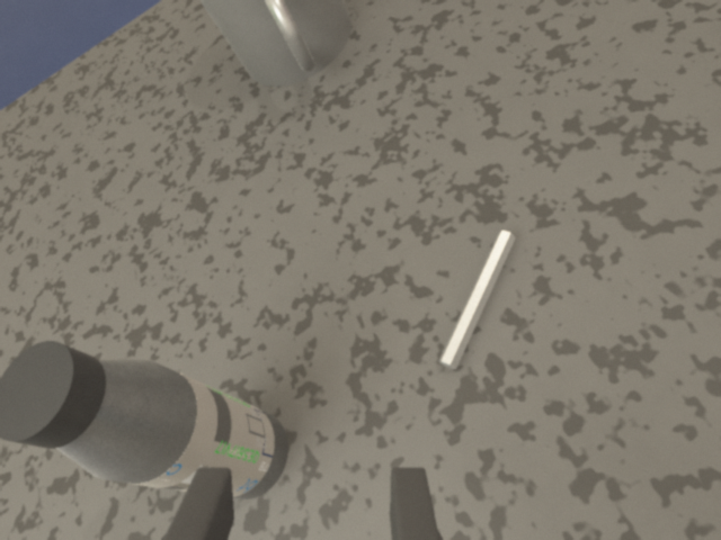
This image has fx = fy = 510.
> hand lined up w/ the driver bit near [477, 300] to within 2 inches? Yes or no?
No.
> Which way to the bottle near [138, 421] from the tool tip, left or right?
Left.
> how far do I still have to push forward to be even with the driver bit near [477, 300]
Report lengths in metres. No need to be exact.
Estimated 0.14 metres.
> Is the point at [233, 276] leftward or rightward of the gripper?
Pretty sure it's left.
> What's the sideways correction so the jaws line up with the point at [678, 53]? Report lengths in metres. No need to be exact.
It comes to 0.19 metres to the right.
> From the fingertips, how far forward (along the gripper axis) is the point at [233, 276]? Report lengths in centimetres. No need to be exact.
21 centimetres more.
